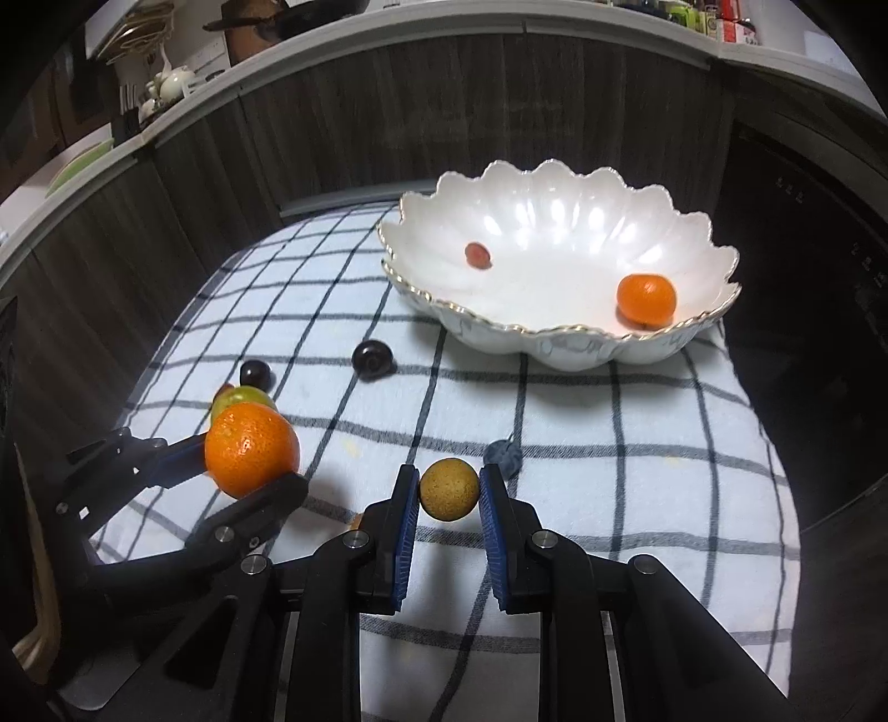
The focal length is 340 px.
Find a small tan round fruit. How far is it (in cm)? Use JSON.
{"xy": [448, 485], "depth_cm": 11.0}
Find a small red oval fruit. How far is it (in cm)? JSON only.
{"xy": [476, 254], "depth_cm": 28.7}
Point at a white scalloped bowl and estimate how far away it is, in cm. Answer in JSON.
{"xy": [562, 236], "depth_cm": 32.0}
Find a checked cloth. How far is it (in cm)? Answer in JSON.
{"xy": [658, 460], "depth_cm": 16.6}
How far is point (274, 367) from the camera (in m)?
0.256
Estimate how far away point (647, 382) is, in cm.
20.0
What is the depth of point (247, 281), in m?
0.351
